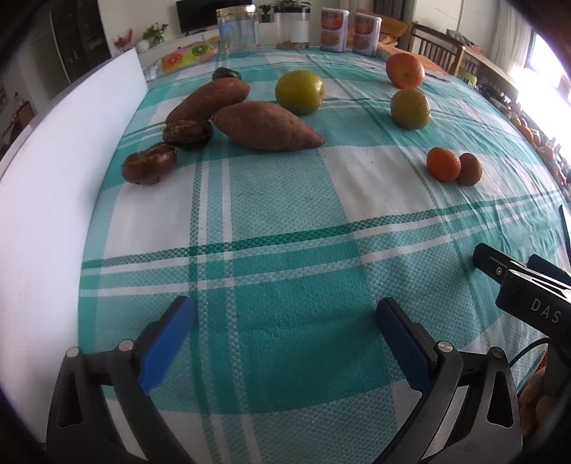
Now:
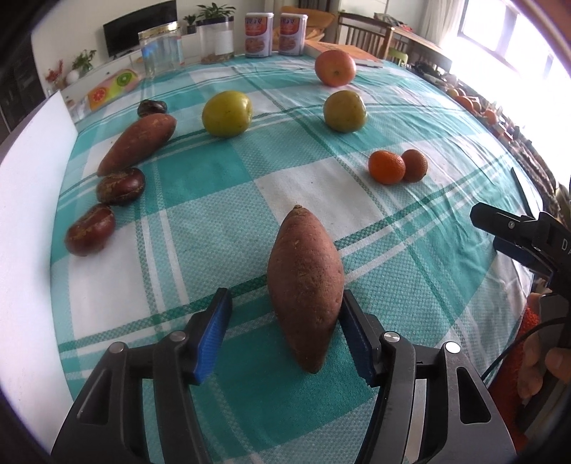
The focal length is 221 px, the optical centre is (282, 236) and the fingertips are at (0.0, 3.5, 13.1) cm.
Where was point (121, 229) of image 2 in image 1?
[180, 168]
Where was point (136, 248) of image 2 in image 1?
[192, 185]
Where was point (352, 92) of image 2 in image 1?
[418, 92]
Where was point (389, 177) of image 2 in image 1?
[445, 174]
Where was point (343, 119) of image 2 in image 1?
[408, 114]
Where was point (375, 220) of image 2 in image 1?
[427, 208]
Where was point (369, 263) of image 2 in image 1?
[414, 245]
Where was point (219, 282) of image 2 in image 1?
[267, 228]
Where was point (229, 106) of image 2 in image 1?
[302, 84]
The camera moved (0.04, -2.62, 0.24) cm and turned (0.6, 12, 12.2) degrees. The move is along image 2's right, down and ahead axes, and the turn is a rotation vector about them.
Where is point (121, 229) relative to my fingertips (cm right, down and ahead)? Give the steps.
Same point in image 1: (180, 168)
Lens distortion: too large to triangulate
Depth by eye ≈ 13.8 cm
Right of the camera ≈ -12.5 cm
Down from the camera ≈ -0.5 cm
Offset = (right, down, depth) - fingertips = (-12.5, -0.5, 13.8) - (0.0, 3.5, 13.1) = (-12.5, -4.0, 0.7) cm
Between the fingers? no
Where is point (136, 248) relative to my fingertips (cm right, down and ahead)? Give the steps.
Same point in image 1: (192, 185)
Lens distortion: too large to triangulate
Depth by eye ≈ 13.2 cm
Right of the camera ≈ -10.4 cm
Down from the camera ≈ 0.8 cm
Offset = (right, down, depth) - fingertips = (-10.4, 0.8, 13.2) - (0.0, 3.5, 13.1) = (-10.4, -2.7, 0.1) cm
Between the fingers? no
